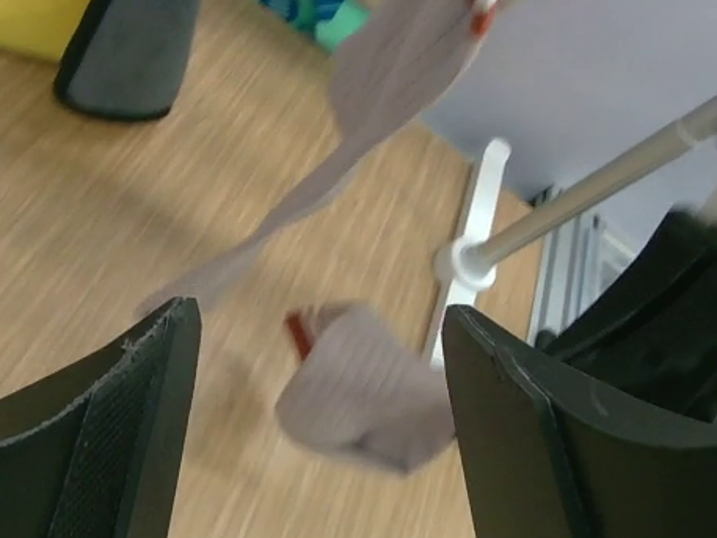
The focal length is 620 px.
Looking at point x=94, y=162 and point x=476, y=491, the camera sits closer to point x=476, y=491.
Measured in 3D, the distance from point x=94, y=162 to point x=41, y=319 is 5.2 inches.
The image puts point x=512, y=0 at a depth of 20.0 inches.
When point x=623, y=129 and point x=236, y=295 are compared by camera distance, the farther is point x=623, y=129.
